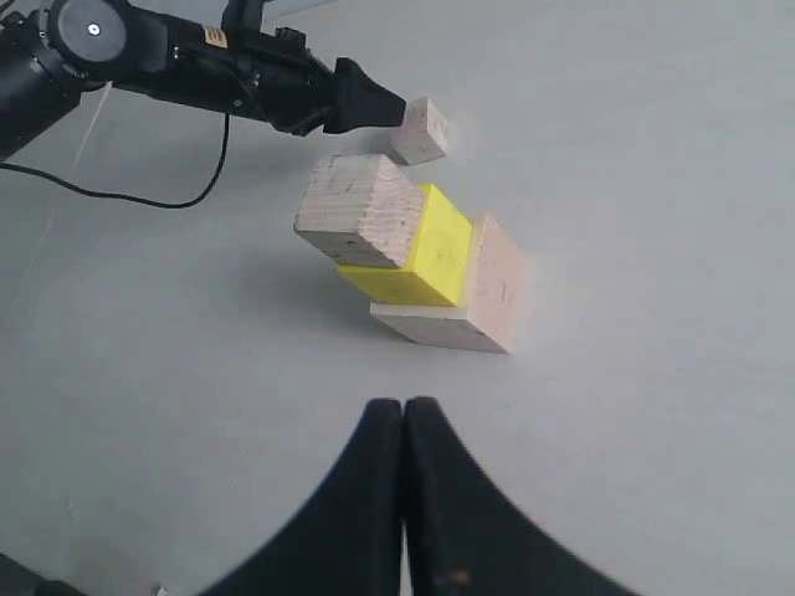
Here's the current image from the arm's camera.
**can u tell if the grainy wood cube at 360,210 is left or right of gripper**
To bring the tool in line with the grainy wood cube at 360,210, nudge it left.

**gripper has to go right for the yellow cube at 429,279?**
yes

**What advance is still needed to bring the fingertips level with the yellow cube at 429,279? Roughly is fine.**
Counting only the direction the gripper points, the yellow cube at 429,279 is ahead of the jaw tips by 24 cm.

**Along the approach direction, how far is the grainy wood cube at 360,210 past the fingertips? Roughly is fine.**
The along-axis distance from the fingertips to the grainy wood cube at 360,210 works out to 22 cm.

